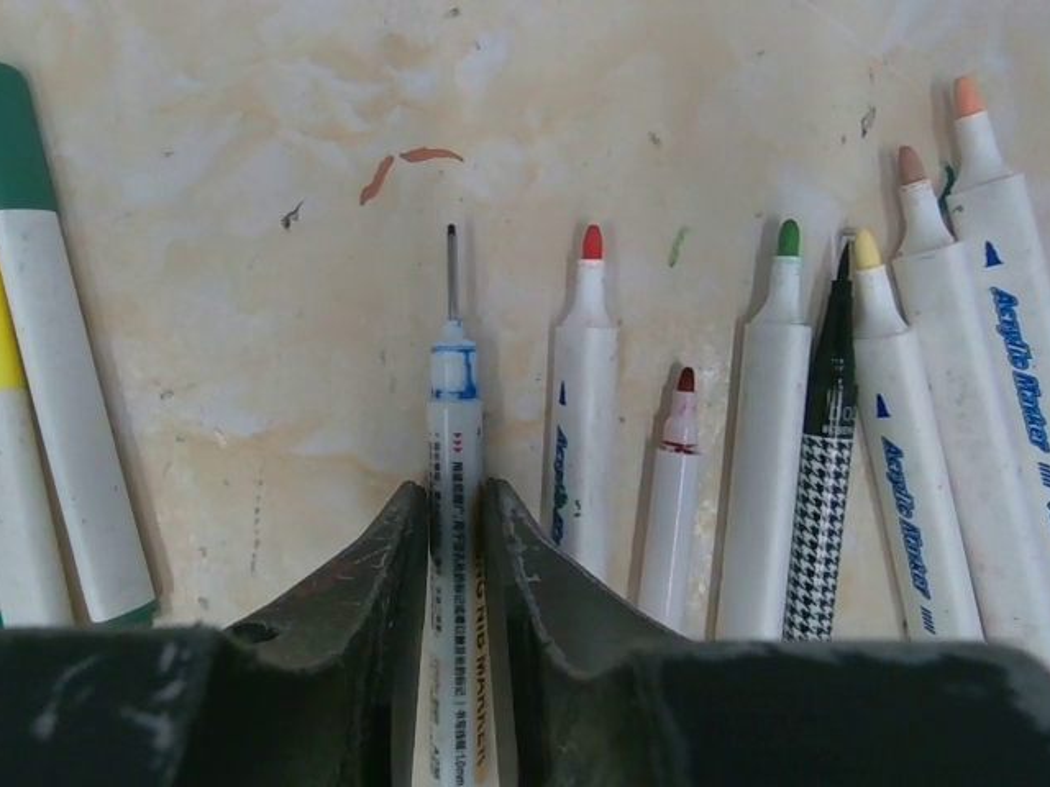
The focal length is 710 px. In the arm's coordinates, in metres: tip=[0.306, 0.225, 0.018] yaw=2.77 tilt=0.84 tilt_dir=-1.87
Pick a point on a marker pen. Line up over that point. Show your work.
Marker pen: pixel (990, 204)
Where the gripper would land: (457, 496)
Gap right in the image: about 0.101 m
Gap up in the image: about 0.059 m
Image right, in the arm's axes = (cos(yaw), sin(yaw)) = (cos(2.77), sin(2.77)) = (-0.932, 0.363)
Image up, in the arm's axes = (-sin(yaw), cos(yaw)) = (-0.363, -0.932)
Move = gap right * image right + gap up * image up = 0.101 * (-0.932, 0.363) + 0.059 * (-0.363, -0.932) = (-0.116, -0.018) m
New position = tip + move = (0.306, 0.225) + (-0.116, -0.018) = (0.190, 0.207) m
Distance to move = sqrt((-0.116)^2 + (-0.018)^2) = 0.117 m
Lined up before the move (within 0.02 m)? 0.117 >= 0.02, so no
